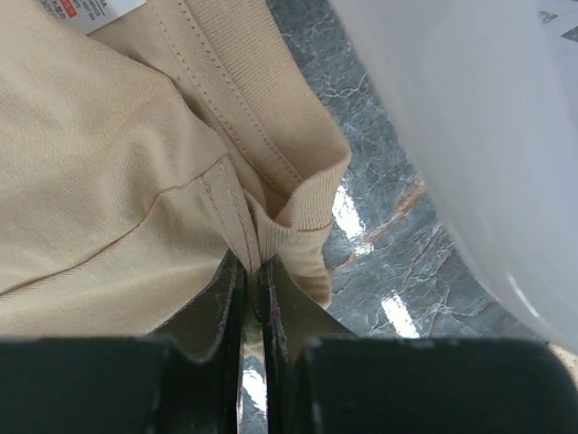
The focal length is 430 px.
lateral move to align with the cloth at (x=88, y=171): left 5.3 centimeters
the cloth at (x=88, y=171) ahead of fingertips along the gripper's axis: 1.5 centimeters
